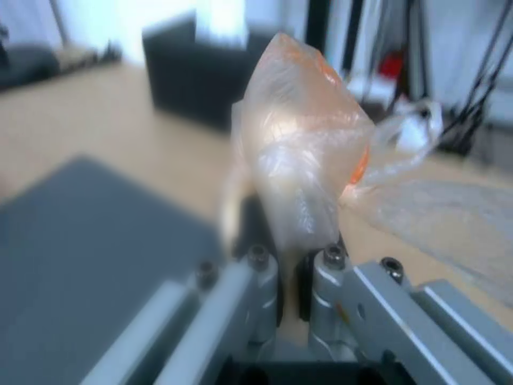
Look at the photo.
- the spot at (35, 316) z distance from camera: 0.208 m.
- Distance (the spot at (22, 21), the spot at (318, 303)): 0.895 m.
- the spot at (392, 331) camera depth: 0.065 m.
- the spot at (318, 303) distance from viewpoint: 0.094 m.
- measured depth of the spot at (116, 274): 0.235 m.
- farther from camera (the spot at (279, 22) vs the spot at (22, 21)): The spot at (22, 21).
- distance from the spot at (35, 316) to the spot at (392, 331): 0.261 m.
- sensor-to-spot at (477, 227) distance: 0.280 m.
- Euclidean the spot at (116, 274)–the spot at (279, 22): 0.478 m.
